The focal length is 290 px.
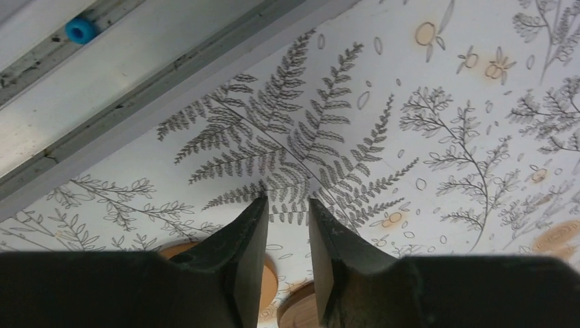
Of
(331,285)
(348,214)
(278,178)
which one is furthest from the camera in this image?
(348,214)

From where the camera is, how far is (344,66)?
114 mm

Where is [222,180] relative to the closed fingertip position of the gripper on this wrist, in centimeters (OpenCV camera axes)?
(-3.0, -1.2, -1.2)

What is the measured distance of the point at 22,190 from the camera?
0.12 meters

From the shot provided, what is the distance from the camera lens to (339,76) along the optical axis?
4.59 inches

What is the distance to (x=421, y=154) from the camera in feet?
0.49

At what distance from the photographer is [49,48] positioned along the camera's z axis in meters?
0.10

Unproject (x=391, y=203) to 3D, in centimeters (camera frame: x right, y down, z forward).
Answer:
(5.8, 2.1, 17.0)

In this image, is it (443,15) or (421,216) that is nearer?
(443,15)

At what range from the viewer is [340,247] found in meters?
0.08

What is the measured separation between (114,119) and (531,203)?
0.826 feet

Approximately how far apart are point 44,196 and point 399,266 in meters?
0.15

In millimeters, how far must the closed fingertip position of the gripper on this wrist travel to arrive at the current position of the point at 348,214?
41

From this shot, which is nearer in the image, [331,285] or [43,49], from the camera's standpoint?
[331,285]

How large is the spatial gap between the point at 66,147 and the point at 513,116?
0.21 meters

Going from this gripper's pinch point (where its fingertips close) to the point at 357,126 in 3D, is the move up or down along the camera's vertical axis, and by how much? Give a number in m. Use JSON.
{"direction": "up", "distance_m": 0.037}

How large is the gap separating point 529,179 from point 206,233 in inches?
7.74

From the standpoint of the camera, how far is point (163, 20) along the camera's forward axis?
3.93 inches

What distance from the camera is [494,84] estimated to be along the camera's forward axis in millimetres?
133

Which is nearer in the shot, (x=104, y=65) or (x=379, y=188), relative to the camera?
(x=104, y=65)

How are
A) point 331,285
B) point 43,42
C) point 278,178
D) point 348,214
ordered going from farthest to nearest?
point 348,214 → point 278,178 → point 43,42 → point 331,285

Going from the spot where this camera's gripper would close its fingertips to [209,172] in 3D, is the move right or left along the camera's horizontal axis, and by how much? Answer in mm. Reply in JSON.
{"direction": "left", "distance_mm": 35}

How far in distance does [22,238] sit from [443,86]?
0.670ft

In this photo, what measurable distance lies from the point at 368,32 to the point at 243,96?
0.05 metres

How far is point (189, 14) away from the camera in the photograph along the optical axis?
0.325 ft

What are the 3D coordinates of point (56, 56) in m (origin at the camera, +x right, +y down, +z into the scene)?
(-0.084, -0.040, 0.104)

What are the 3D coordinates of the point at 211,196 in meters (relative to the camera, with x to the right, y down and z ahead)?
(-0.038, 0.014, 0.142)
